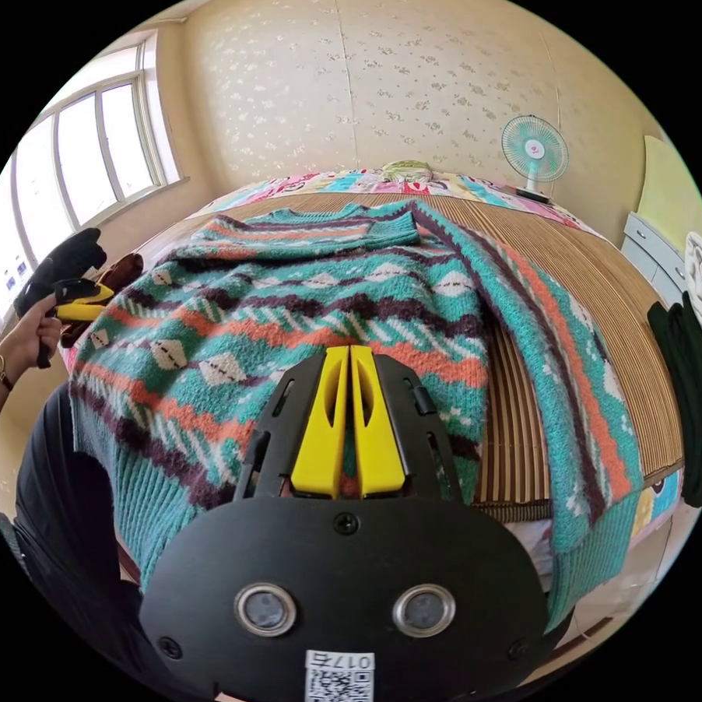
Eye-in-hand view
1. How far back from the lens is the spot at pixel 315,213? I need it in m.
Close to 0.529 m.
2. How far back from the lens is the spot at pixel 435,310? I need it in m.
Close to 0.206 m.
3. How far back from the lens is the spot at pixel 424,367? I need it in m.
Close to 0.154 m.
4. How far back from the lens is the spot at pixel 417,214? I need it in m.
Close to 0.320 m.
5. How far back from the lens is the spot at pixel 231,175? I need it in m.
Close to 1.492 m.
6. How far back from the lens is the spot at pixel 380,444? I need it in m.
Close to 0.071 m.
